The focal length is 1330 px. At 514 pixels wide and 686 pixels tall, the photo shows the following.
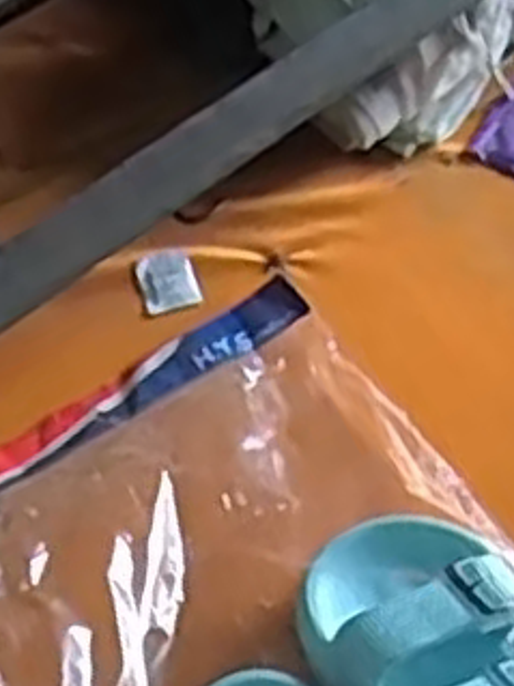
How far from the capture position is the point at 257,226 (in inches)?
29.94

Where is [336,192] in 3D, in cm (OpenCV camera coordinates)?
(4.6, -8.7, 77.1)

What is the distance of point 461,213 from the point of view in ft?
2.506

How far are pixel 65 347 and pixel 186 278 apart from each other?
79mm

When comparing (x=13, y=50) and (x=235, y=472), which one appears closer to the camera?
(x=235, y=472)

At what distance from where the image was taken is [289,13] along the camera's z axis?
76.9 cm

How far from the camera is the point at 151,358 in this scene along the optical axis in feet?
2.305

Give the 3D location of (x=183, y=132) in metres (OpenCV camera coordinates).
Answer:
(-0.034, -0.099, 0.632)

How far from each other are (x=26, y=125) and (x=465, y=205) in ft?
0.860

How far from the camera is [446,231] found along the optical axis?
758 millimetres

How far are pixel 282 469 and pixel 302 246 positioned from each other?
149 mm

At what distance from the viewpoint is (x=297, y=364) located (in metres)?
0.703

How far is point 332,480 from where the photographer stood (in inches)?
25.40

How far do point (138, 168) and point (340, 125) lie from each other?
0.628ft

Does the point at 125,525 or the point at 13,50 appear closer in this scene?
the point at 125,525

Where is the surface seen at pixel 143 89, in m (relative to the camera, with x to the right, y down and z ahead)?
(-0.071, -0.159, 0.847)

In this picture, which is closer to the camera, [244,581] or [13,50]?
[244,581]

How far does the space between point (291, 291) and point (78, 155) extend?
0.177 metres

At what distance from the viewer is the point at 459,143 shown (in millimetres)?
793

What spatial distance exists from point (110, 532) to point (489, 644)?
0.632ft

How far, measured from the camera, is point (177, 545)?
1.992 feet
